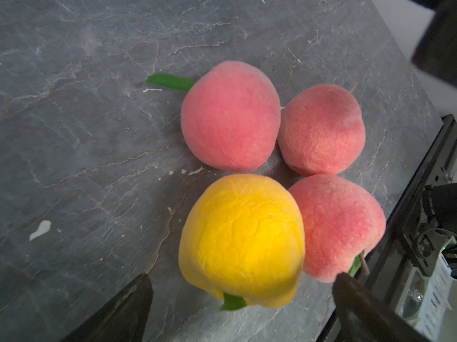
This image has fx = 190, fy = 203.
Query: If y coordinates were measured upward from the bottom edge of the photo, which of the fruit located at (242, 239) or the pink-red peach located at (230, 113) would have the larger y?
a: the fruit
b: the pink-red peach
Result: b
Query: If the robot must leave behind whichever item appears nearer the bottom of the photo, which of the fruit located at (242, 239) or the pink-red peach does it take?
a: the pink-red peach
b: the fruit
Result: a
